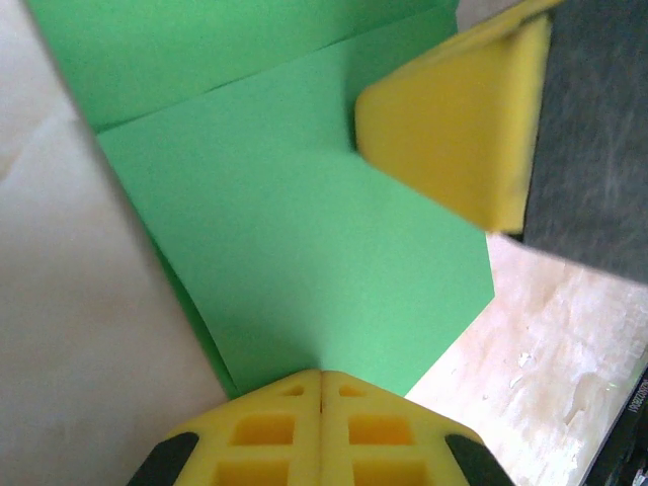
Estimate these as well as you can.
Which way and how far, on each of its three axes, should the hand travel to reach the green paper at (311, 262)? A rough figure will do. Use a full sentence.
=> In gripper coordinates, the offset from the fingertips to the green paper at (311, 262) is 0 cm left, 3 cm up and 1 cm forward.
